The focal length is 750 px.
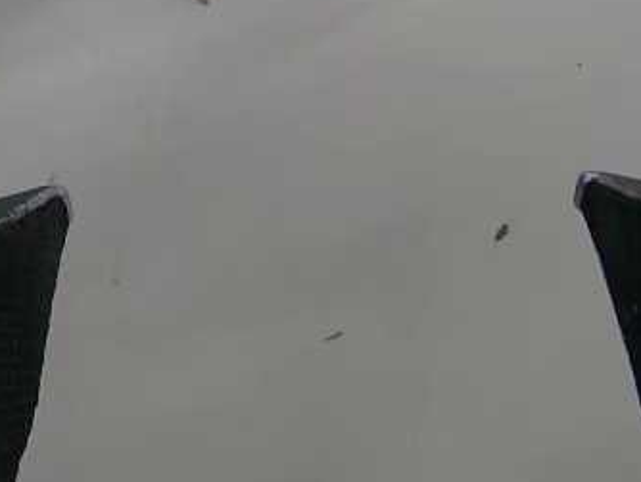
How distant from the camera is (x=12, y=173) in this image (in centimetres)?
27.5

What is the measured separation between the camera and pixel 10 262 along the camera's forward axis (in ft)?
0.259

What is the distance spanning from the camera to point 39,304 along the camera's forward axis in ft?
0.295

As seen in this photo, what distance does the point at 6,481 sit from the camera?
0.257 feet

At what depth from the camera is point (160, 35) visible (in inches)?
12.38

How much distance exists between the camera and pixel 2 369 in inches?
3.03

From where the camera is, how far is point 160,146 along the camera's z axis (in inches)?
10.88

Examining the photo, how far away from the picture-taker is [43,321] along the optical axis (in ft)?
0.303
